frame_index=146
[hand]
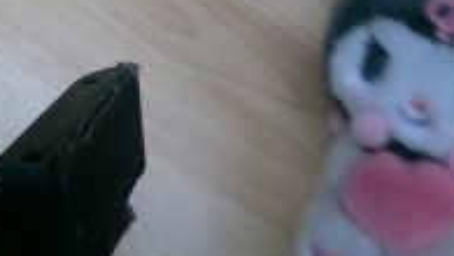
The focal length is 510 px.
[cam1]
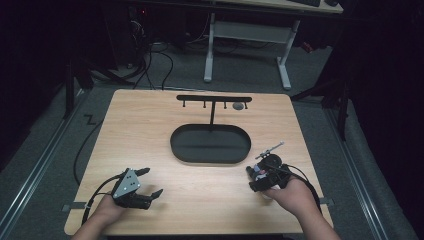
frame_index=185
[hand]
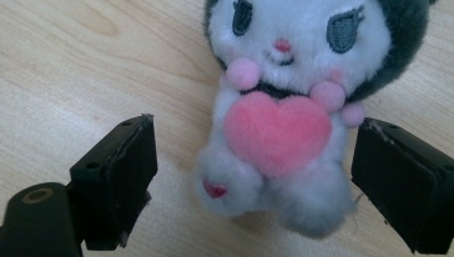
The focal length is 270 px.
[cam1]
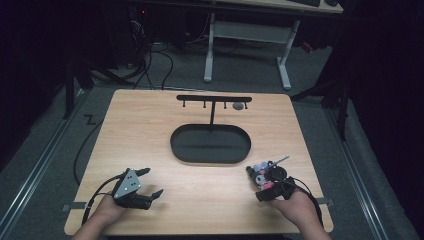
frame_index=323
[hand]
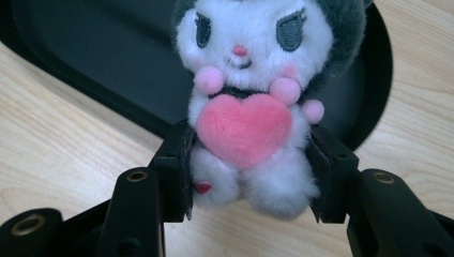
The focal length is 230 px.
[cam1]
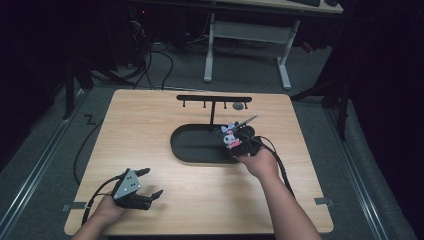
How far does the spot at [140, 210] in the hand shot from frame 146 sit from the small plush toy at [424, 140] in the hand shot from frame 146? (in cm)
Around 10.3 cm, point to point.
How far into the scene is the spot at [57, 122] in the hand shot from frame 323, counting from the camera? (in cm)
17.5 cm, roughly.
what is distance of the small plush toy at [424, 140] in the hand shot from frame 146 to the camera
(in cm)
Looks like 13.1 cm.
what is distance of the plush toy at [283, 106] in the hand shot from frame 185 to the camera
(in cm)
I'd estimate 8.1 cm.
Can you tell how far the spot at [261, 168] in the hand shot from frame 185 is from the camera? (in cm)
The depth is 8.1 cm.
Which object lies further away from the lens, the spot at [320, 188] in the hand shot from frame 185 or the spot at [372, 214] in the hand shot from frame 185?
The spot at [372, 214] in the hand shot from frame 185.
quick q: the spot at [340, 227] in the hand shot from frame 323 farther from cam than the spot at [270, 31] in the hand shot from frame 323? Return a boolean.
True
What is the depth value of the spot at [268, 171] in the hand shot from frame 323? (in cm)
Its depth is about 7.2 cm.
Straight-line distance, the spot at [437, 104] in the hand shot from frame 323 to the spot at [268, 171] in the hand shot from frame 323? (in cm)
17.7 cm or so.
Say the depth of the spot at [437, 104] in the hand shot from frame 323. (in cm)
I'd estimate 17.1 cm.
